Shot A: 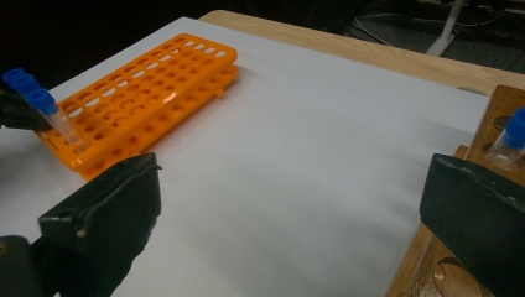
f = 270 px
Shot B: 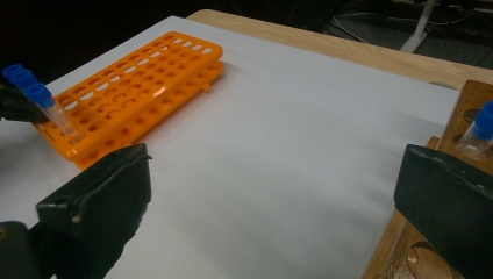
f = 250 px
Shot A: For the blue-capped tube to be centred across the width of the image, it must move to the right.
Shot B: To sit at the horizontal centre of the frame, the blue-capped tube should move right.
